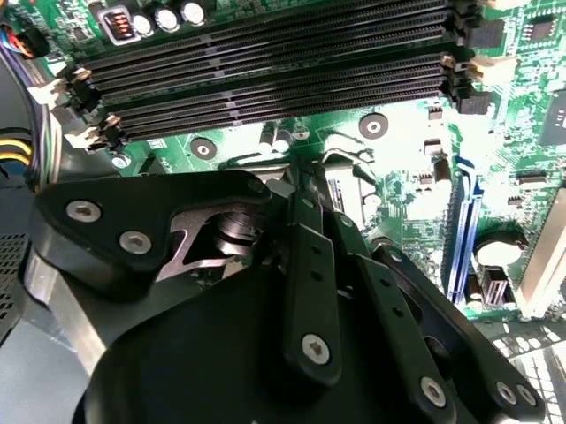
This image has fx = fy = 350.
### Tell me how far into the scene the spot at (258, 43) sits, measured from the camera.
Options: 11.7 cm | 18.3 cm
11.7 cm

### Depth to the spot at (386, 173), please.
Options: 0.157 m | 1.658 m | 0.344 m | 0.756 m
0.157 m

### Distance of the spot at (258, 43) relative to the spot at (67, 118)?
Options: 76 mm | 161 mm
76 mm

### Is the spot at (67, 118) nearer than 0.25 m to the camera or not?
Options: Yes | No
Yes

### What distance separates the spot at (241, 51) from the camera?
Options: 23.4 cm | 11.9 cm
11.9 cm

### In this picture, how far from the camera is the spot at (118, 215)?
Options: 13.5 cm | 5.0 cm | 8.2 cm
8.2 cm

